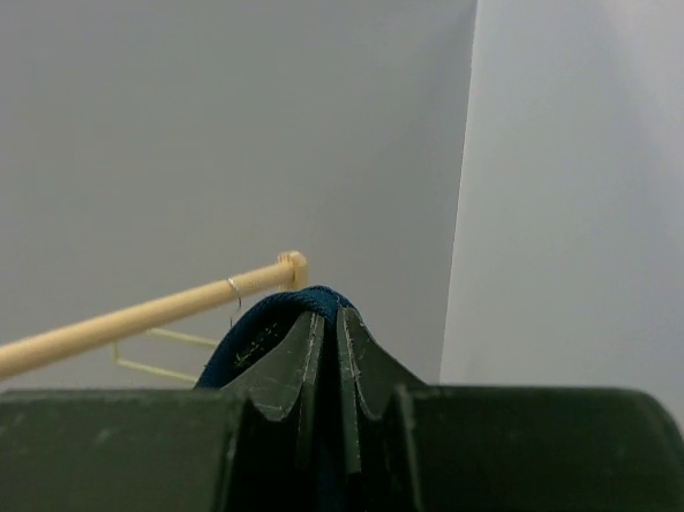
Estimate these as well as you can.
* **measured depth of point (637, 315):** 45.6 cm
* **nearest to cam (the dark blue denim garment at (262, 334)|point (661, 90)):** the dark blue denim garment at (262, 334)
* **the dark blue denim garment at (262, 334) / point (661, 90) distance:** 45.5 cm
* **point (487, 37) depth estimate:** 67.6 cm
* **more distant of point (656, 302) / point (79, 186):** point (79, 186)
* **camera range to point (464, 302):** 77.9 cm
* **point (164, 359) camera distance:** 75.7 cm
